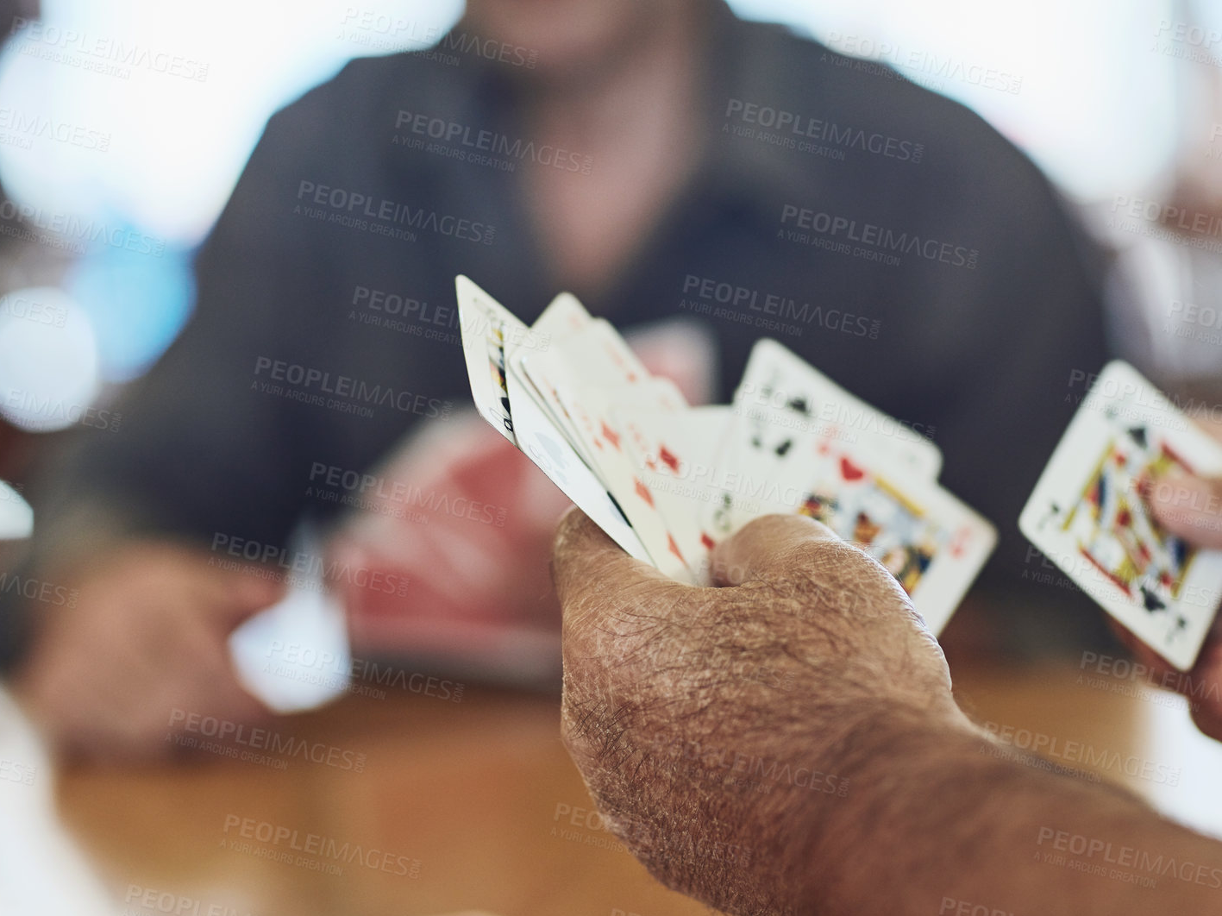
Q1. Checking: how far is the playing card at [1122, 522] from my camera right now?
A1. 15.2 in

